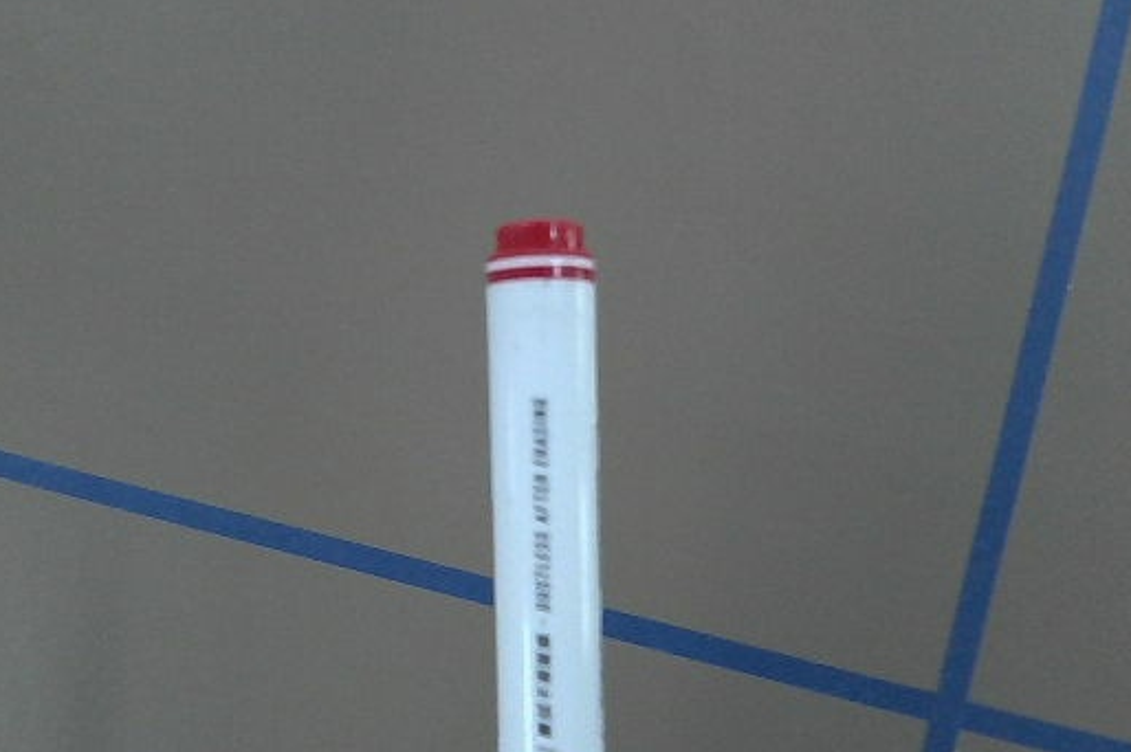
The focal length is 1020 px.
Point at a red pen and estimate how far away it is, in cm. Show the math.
Position in the image: (544, 579)
Endpoints: (493, 576), (599, 574)
Apparent size = sqrt((599 - 493)^2 + (576 - 574)^2) = 106 px
True size: about 1.4 cm
Depth = focal length * true size / apparent size = 1020 * 1.4 / 106 = 13.5 cm
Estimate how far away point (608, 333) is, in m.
0.357
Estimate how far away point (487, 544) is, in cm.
36.5
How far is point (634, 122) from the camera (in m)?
0.354
